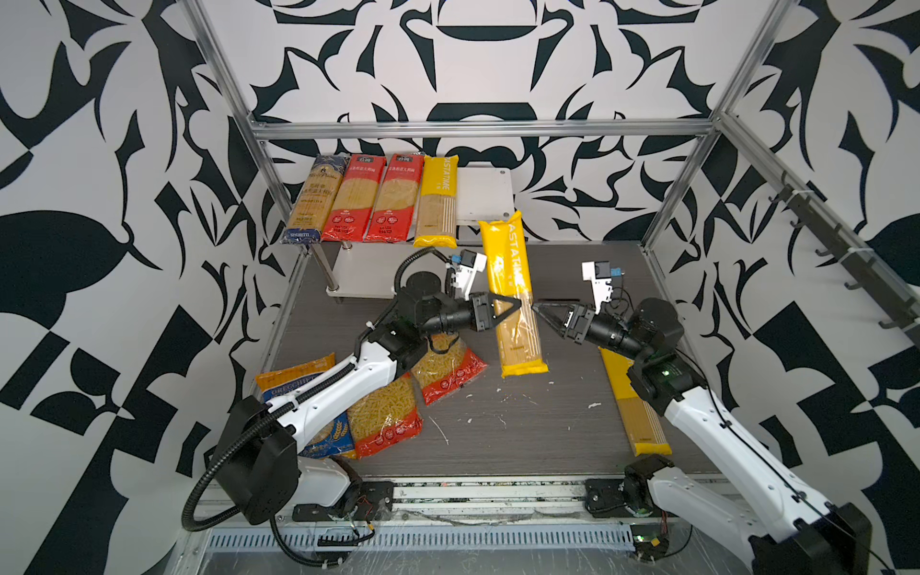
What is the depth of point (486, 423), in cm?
86.5
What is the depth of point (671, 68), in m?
0.86
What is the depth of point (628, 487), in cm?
67.5
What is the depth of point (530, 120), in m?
0.95
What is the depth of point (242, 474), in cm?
42.8
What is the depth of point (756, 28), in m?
0.81
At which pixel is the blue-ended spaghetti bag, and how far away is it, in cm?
(313, 203), 80.1 cm
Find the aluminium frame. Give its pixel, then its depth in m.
(266, 129), 0.946 m
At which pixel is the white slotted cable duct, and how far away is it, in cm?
(593, 536), 72.0 cm
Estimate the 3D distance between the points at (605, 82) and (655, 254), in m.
0.65
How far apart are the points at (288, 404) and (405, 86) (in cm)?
77.4
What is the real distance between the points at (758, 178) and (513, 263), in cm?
59.5
